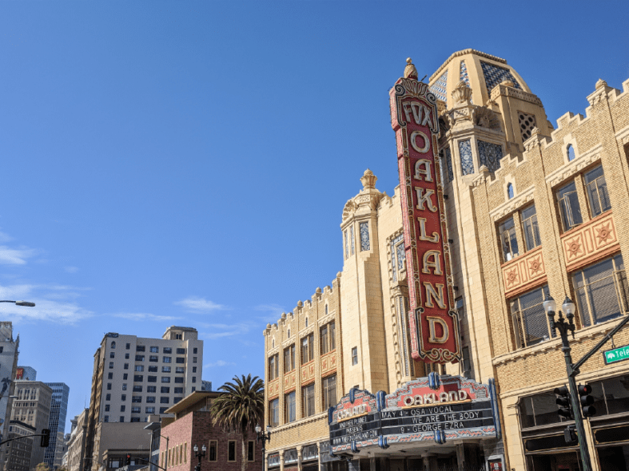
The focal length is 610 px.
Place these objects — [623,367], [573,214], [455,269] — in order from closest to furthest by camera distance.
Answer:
[623,367] < [573,214] < [455,269]

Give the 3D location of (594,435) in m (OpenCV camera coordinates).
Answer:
(9.53, 6.82, 20.60)

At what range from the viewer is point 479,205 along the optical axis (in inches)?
1121

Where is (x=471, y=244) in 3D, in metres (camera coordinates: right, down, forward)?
(7.21, 0.43, 28.11)

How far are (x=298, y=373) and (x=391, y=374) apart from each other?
1247 cm

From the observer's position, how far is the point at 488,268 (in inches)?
1068

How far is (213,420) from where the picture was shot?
204 feet

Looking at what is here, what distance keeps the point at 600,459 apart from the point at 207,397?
5662 cm

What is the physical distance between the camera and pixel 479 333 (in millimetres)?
26503

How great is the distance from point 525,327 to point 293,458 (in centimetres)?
2271

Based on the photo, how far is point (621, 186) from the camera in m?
21.3

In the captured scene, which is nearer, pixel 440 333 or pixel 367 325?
pixel 440 333

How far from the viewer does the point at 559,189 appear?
24.6 meters

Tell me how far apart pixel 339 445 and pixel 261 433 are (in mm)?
10956

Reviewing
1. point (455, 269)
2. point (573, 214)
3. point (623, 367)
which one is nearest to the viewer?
point (623, 367)

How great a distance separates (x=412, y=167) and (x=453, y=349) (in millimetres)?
8750

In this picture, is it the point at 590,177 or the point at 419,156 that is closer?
the point at 590,177

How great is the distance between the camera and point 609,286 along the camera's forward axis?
21.6 metres

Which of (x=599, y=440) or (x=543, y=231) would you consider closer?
(x=599, y=440)

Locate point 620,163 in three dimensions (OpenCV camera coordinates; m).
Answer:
(10.78, -2.54, 21.47)

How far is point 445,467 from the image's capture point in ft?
91.0

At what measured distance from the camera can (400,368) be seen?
31.1 metres

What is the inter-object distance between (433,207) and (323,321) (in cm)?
1477
